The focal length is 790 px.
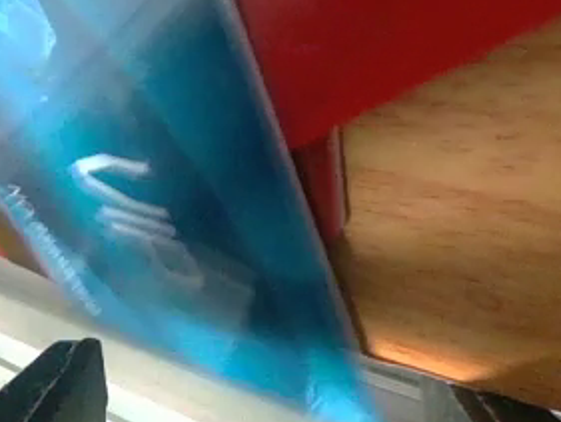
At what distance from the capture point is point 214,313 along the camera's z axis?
9.9 cm

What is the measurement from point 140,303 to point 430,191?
5.8 cm

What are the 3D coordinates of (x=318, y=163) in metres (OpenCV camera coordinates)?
(0.003, -0.004, 0.067)

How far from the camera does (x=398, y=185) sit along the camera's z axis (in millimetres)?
64

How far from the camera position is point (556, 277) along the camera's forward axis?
6.2 centimetres

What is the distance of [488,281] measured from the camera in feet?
0.22

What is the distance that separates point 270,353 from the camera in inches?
3.89

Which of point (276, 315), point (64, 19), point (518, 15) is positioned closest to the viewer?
point (518, 15)

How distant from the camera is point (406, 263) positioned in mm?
72

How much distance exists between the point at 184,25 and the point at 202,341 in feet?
0.18

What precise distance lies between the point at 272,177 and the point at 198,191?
0.037ft

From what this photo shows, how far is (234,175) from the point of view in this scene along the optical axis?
73 mm

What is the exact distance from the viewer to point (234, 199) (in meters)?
0.08

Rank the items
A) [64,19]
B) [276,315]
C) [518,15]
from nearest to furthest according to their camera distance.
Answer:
[518,15] < [64,19] < [276,315]

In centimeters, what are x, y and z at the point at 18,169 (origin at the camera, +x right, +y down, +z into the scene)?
(-3.3, -0.5, 9.8)

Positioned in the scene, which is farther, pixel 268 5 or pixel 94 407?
pixel 94 407

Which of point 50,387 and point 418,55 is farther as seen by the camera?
point 50,387

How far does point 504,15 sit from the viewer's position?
0.05 meters

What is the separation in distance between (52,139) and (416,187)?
44mm

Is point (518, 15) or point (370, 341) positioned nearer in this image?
point (518, 15)

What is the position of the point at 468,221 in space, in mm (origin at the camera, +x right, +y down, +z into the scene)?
(15, 1, 63)

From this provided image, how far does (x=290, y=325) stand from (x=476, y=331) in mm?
24

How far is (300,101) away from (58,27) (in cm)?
2.5
